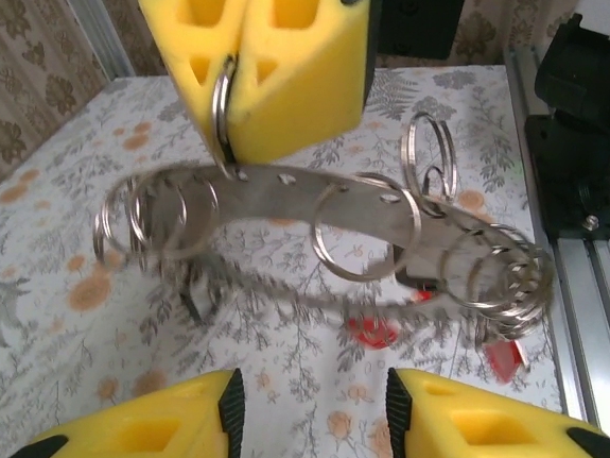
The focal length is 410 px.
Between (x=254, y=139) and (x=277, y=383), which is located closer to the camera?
(x=254, y=139)

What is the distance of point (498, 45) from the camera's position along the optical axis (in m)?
0.656

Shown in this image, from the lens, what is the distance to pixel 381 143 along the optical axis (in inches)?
20.87

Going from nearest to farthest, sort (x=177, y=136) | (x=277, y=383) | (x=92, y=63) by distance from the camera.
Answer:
(x=277, y=383) < (x=177, y=136) < (x=92, y=63)

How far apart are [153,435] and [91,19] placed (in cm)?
90.4

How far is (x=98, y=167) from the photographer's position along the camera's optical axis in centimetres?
59.6

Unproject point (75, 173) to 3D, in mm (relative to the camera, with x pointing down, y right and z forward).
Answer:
(-79, -330, 594)

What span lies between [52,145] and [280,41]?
28.06 inches

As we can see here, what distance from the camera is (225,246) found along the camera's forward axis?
17.54 inches

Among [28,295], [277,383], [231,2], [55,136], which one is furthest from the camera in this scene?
[55,136]

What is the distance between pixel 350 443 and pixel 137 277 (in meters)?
0.272

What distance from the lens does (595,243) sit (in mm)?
375

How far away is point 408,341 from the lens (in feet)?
1.103

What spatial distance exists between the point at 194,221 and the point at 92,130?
2.236ft

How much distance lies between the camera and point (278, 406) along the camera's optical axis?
315 millimetres

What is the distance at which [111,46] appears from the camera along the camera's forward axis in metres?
0.815

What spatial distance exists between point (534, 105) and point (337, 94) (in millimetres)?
544

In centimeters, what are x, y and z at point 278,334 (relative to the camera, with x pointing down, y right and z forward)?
(9.2, -2.3, 36.0)

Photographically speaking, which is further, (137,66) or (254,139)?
(137,66)

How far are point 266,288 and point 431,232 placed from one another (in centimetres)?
30.6

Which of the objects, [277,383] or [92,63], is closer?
[277,383]

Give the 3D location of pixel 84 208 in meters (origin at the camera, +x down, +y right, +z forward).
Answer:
(-0.026, -0.284, 0.531)

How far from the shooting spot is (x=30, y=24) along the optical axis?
68.3 cm
